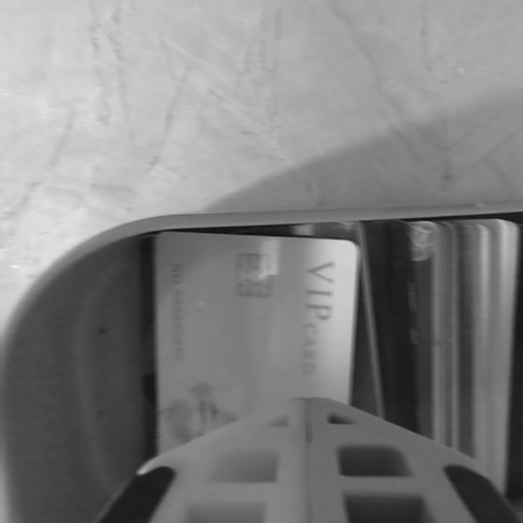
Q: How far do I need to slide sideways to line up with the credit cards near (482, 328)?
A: right by 4.9 centimetres
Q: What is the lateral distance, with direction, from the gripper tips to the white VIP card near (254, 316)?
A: left by 1.4 centimetres
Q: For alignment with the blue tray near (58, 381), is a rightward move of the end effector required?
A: no
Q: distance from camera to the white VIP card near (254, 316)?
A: 11.2 centimetres
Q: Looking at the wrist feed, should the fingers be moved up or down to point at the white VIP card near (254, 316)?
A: up
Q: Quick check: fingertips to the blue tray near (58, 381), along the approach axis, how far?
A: 1.4 centimetres
